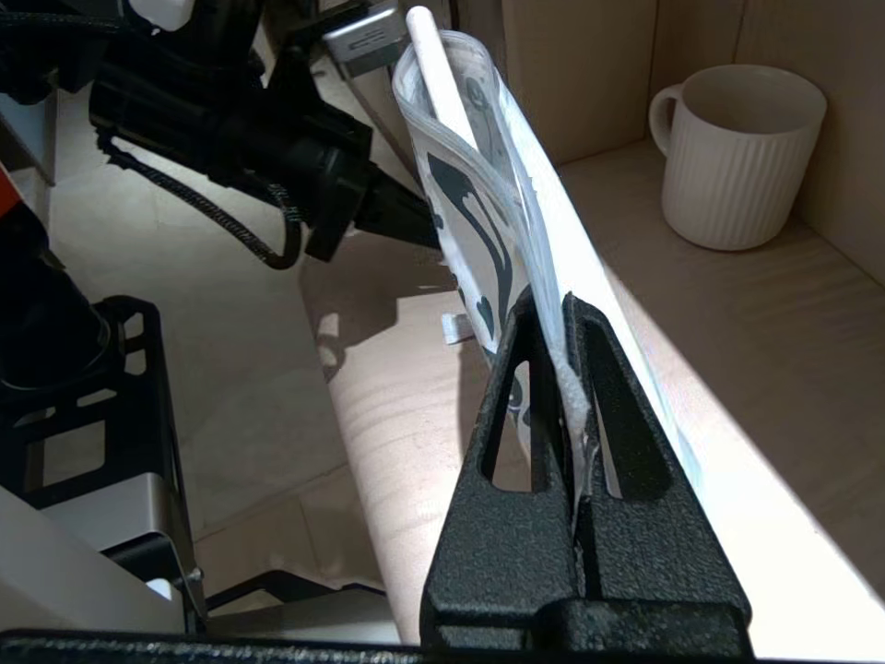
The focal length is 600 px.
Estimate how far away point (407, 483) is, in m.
0.329
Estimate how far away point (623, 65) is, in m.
0.468
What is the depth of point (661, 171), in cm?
49.3
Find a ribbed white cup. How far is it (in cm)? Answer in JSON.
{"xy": [737, 144], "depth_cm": 36.0}
